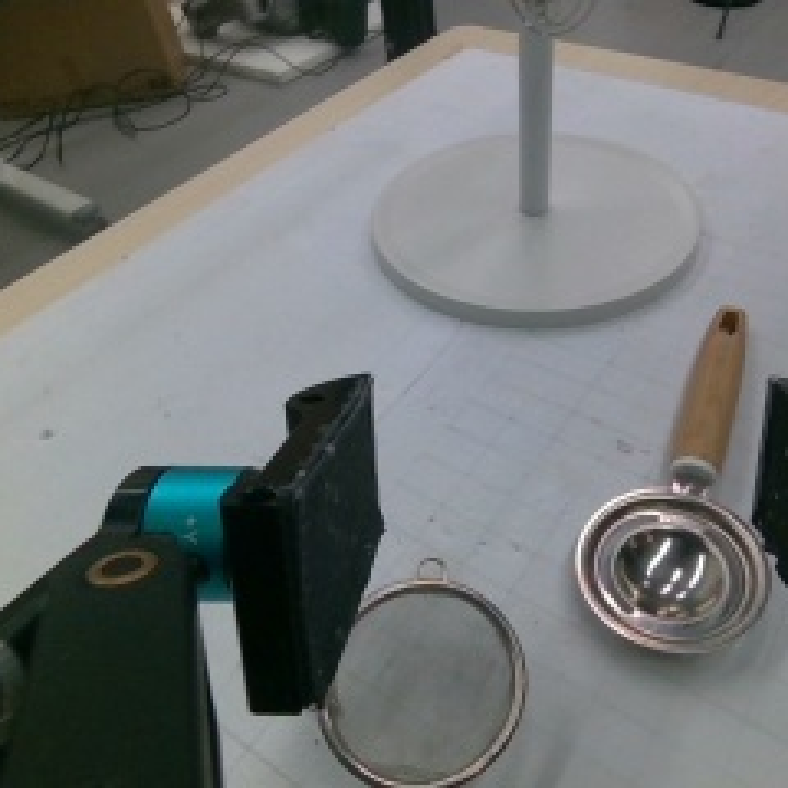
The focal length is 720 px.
1. narrower than 10 millimetres, the handle located at [714, 382]? Write 1 for yes and 0 for no.
0
